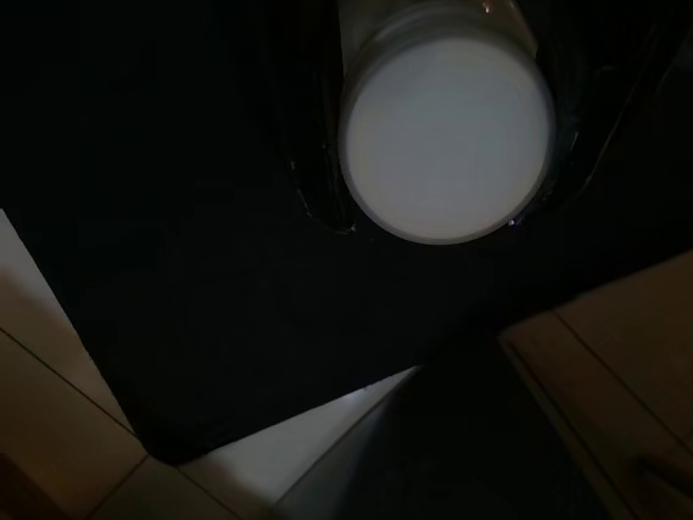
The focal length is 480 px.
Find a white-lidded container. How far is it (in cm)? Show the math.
Location: (446, 138)
Opposite edges: (340, 115), (554, 115)
Size in the image = 554 - 340 = 214 px
True size: about 3.2 cm
Distance from the camera = focal length * true size / size in the image = 480 * 3.2 / 214 = 7.2 cm
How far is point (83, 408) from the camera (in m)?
0.73
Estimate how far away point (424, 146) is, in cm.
7.5
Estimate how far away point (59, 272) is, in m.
0.68
